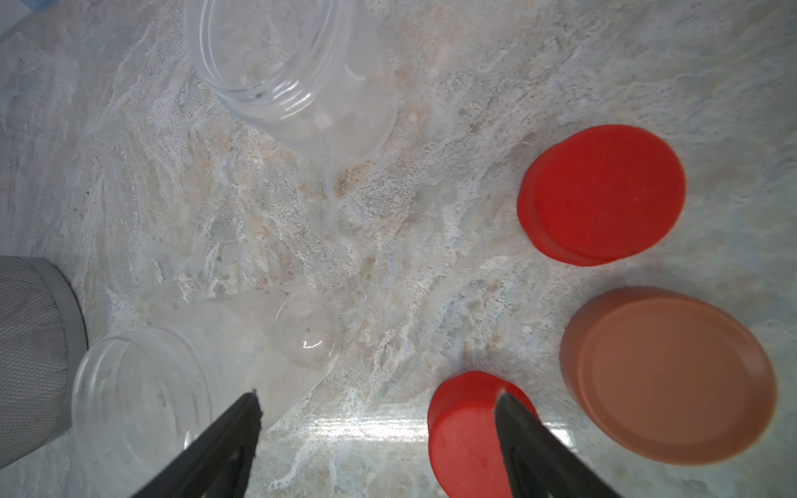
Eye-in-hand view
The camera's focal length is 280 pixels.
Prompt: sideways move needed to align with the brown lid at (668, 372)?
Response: Right 5.7 inches.

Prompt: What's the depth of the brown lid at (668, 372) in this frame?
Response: 5.6 inches.

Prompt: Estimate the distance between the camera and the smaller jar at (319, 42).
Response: 4.6 inches.

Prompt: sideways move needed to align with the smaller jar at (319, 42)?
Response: Left 1.1 inches.

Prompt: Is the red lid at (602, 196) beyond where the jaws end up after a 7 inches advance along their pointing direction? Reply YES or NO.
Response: NO.

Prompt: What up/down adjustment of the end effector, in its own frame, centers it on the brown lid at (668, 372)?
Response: Down 1.1 inches.

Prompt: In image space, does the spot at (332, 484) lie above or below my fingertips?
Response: Below.

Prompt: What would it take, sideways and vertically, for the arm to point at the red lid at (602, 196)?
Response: Right 4.4 inches; up 1.9 inches.

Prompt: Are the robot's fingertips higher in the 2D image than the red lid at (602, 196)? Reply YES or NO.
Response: NO.

